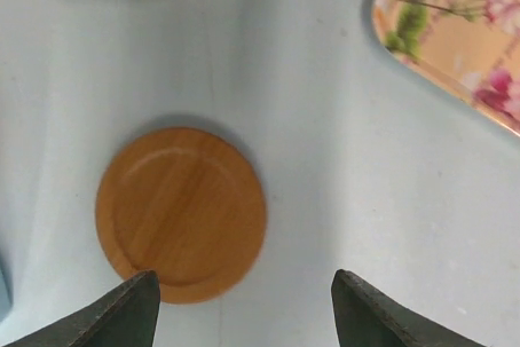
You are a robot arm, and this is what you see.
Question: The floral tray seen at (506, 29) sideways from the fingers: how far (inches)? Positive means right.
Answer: +4.6

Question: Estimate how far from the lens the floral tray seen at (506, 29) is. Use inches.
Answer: 7.8

